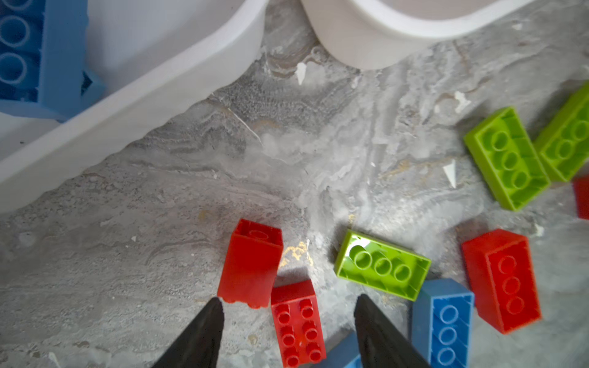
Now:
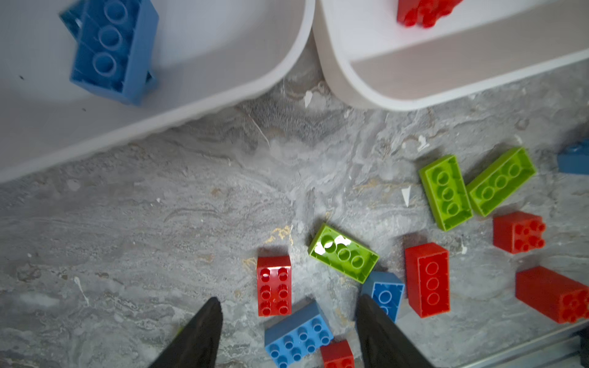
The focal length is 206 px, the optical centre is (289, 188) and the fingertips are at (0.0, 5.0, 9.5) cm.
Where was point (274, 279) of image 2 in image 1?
[296, 315]
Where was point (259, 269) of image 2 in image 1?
[274, 305]
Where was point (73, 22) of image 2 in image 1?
out of view
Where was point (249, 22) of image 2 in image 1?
out of view
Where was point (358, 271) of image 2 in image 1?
[404, 285]
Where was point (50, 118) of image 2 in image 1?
out of view
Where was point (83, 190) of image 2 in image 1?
[40, 243]
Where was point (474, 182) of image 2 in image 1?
[541, 138]
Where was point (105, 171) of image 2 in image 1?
[62, 215]
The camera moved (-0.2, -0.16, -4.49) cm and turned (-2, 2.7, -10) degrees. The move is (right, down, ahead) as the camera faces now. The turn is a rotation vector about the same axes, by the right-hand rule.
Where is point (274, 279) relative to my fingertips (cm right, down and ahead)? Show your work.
Same point in image 1: (296, 315)
Lens distortion: small
Without the rotation = (296, 315) rotated by (2, -2.7, 10) degrees = (265, 304)
Shift in y = 304 − 279 = 25 px
Pixels from centre = 304 − 188 = 116 px
Depth = (focal length × move down − pixels from centre × move ahead) ÷ shift = (206 × (-0.16) − 116 × (-4.49)) ÷ 25 = (-32.96 − (-520.84)) ÷ 25 = 487.88 ÷ 25 = 19.5 cm
Right of the camera ≈ -1.3 cm
Down from the camera ≈ 8.0 cm
From the fingertips = (right, down, depth) − fingertips = (-1.3, 8.0, 19.5) − (0.0, 5.0, 9.5) = (-1.3, 3.0, 10.0) cm
Is that point where the fingertips would close? no
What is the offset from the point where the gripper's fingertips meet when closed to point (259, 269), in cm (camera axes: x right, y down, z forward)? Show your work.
Same point in image 1: (274, 305)
Lens distortion: small
Without the rotation = (274, 305) rotated by (2, -2.7, 10) degrees = (245, 291)
Shift in y = 291 − 269 = 22 px
Pixels from centre = 291 − 188 = 103 px
Depth = (focal length × move down − pixels from centre × move ahead) ÷ shift = (206 × (-0.16) − 103 × (-4.49)) ÷ 22 = (-32.96 − (-462.47)) ÷ 22 = 429.51 ÷ 22 = 19.5 cm
Right of the camera ≈ -2.8 cm
Down from the camera ≈ 7.2 cm
From the fingertips = (right, down, depth) − fingertips = (-2.8, 7.2, 19.5) − (0.0, 5.0, 9.5) = (-2.8, 2.2, 10.0) cm
Is that point where the fingertips would close? no
